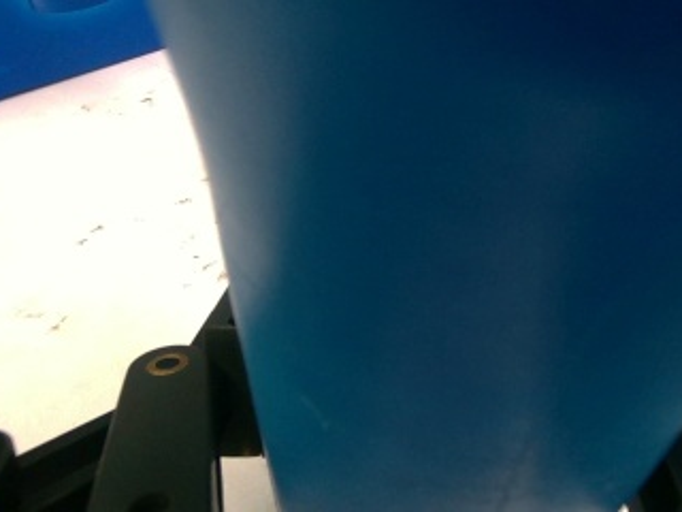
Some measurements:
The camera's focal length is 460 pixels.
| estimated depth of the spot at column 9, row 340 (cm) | 19 |
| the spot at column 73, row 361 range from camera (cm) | 18 |
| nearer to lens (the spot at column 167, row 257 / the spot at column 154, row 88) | spot at column 167, row 257 |
